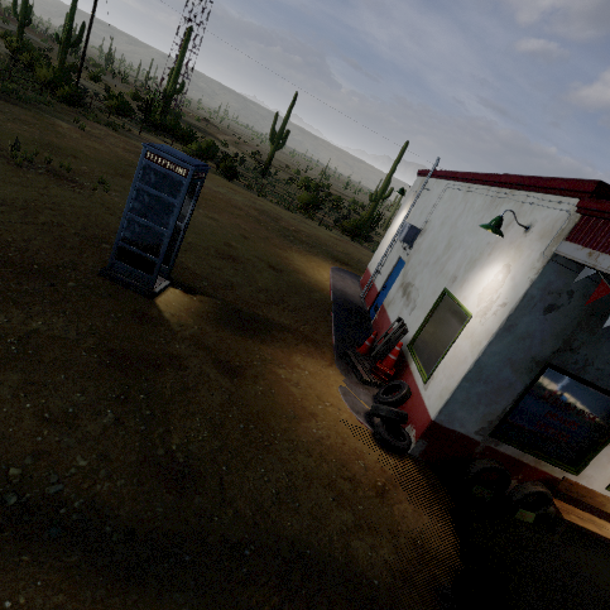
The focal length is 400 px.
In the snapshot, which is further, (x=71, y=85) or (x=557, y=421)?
(x=71, y=85)

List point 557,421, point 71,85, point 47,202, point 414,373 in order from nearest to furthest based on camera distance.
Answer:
point 557,421, point 414,373, point 47,202, point 71,85

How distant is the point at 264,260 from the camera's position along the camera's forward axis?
14.1m

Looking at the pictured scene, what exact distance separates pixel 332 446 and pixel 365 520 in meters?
1.25

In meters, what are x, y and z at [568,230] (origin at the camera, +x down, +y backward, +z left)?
(-1.05, -5.95, -3.70)

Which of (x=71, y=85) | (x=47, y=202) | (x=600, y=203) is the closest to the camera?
(x=600, y=203)

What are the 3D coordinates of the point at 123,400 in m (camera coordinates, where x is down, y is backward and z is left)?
(1.26, -5.15, 2.40)

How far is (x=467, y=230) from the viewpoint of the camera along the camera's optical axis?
925 cm

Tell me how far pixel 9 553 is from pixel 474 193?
10380mm

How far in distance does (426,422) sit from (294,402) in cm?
232

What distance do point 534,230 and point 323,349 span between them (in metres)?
4.92

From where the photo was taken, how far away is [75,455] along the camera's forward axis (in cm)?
412

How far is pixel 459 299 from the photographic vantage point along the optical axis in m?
8.13

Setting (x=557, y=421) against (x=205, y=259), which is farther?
(x=205, y=259)

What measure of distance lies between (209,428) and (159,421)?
0.67m

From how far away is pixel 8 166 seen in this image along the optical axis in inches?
427

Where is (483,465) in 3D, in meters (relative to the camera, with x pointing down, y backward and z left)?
(2.68, -6.91, -2.94)

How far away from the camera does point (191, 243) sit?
40.0 feet

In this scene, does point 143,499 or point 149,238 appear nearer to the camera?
point 143,499

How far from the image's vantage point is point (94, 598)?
315 centimetres

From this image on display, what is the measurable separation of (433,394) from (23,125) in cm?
1824

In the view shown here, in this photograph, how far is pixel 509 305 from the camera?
6.47 meters

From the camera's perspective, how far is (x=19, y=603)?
113 inches
